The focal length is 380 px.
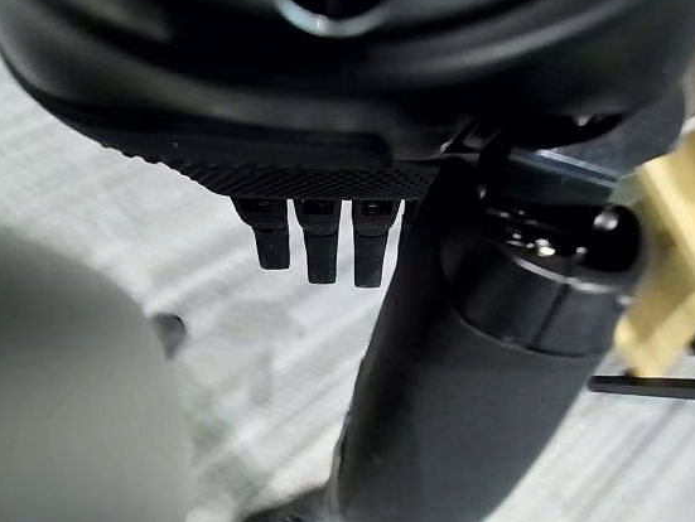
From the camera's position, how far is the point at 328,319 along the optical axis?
2.004ft

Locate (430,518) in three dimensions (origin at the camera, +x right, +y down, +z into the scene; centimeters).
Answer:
(1.6, 5.0, 7.3)

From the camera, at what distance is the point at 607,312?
1.99 inches

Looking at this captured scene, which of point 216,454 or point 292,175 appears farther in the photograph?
point 216,454

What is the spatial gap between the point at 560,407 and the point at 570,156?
3.8 cm

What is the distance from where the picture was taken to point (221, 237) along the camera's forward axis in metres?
0.58

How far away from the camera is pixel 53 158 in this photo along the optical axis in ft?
1.74

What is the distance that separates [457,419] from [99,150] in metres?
0.63

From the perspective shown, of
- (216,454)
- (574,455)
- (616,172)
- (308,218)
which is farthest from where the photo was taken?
(574,455)

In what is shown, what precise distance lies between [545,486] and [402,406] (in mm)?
798

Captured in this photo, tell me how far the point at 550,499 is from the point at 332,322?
514 mm

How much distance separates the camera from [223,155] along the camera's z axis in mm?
61

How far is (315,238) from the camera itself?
6.34 inches

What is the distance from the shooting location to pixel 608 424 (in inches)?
29.09

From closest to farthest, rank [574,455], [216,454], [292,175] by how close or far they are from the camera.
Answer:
[292,175] < [216,454] < [574,455]

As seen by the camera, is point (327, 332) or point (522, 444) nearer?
point (522, 444)

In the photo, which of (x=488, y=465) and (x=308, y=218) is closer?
(x=488, y=465)

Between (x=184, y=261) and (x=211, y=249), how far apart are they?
0.132ft

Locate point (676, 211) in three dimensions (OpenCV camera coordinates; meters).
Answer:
(0.406, -0.061, 0.467)

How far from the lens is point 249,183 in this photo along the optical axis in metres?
0.09

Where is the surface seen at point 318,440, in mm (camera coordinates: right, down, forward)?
(-43, 269, 573)

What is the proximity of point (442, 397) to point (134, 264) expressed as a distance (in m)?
0.57

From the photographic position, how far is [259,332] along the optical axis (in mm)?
578
